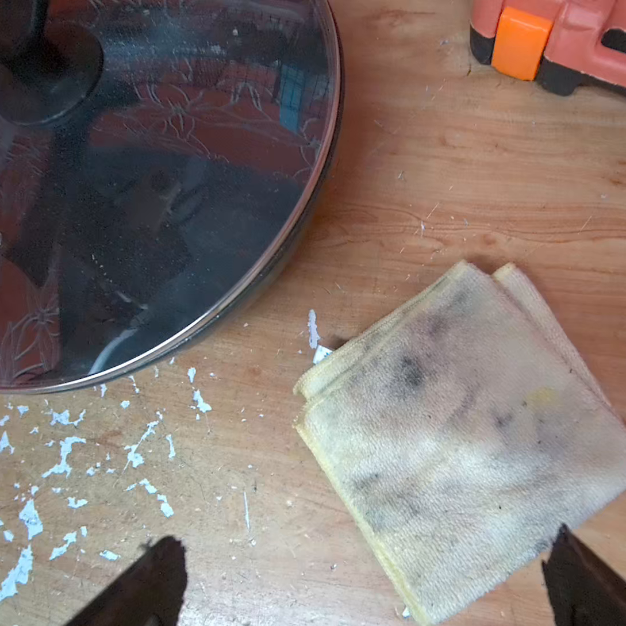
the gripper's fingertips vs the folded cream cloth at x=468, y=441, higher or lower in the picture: lower
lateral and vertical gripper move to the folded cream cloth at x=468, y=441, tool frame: 2.3 in right, 2.8 in down
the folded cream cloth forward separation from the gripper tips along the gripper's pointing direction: 4.8 in
